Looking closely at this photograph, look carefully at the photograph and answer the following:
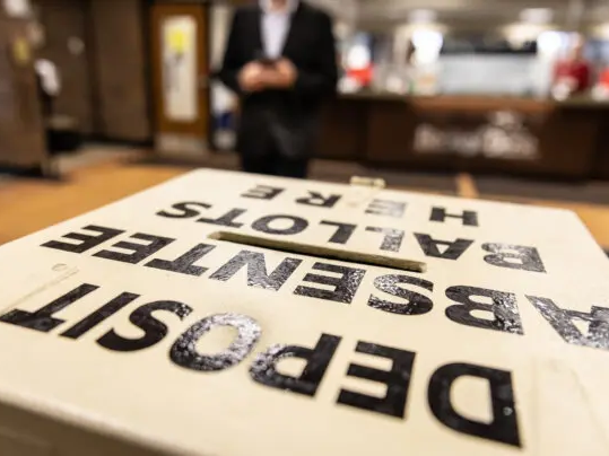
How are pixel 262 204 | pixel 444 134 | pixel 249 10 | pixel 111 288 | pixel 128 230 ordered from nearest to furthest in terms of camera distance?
1. pixel 111 288
2. pixel 128 230
3. pixel 262 204
4. pixel 249 10
5. pixel 444 134

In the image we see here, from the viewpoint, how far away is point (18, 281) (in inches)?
26.3

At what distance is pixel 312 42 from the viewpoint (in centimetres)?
203

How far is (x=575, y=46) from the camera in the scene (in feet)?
19.8

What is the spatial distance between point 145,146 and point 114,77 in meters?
0.97

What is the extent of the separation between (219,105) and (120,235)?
6.79 metres

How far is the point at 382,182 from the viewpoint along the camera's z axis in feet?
3.95

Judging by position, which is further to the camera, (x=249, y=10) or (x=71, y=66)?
(x=71, y=66)

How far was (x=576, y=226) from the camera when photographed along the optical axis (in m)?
1.02

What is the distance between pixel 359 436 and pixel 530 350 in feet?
0.79

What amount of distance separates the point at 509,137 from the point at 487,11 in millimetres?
2887

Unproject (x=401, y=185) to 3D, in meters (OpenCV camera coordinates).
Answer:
(0.85, -0.37, 4.58)

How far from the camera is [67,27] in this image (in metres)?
6.81

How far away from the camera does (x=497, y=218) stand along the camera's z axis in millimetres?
1051

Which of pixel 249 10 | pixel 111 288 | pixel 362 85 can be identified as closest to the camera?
pixel 111 288

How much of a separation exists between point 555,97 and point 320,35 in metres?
3.54

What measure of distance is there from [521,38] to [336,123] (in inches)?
139

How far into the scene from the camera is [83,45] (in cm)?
685

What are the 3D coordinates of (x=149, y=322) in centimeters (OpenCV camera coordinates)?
(-17, 10, 58)

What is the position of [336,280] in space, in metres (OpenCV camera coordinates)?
(0.04, 0.07, 0.71)

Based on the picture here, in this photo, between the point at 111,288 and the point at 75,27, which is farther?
the point at 75,27

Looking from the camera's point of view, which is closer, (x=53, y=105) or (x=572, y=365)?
(x=572, y=365)

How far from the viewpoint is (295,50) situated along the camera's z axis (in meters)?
2.02
